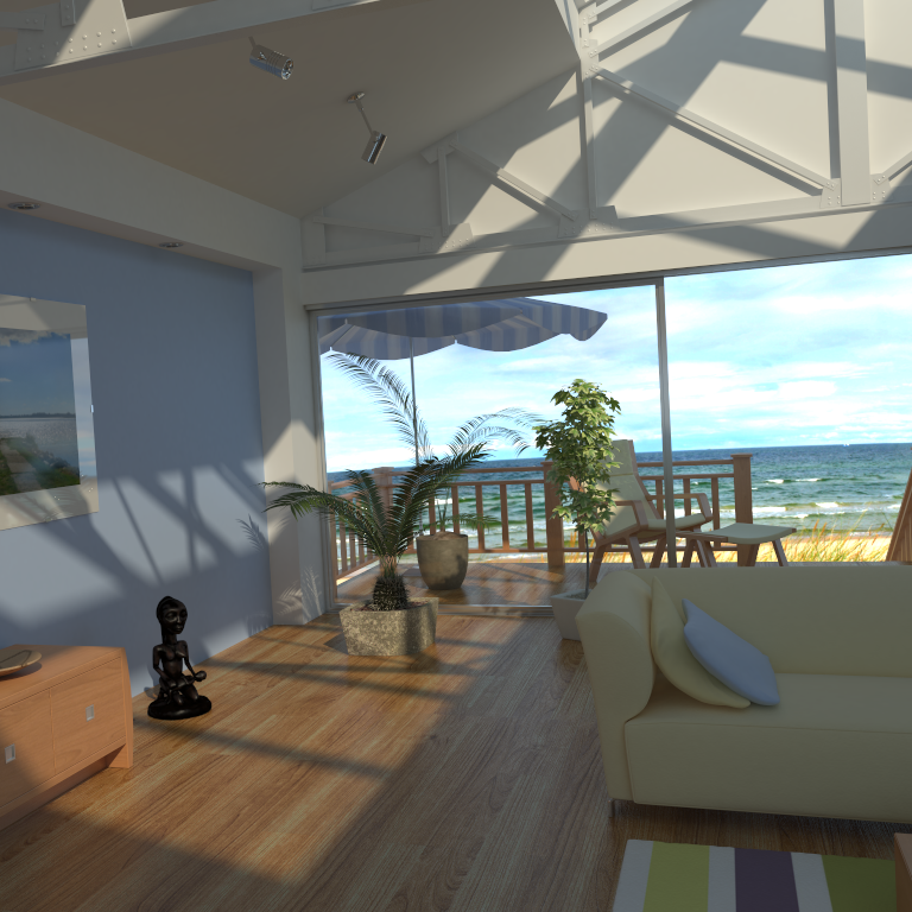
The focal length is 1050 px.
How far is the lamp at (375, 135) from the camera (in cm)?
529.7
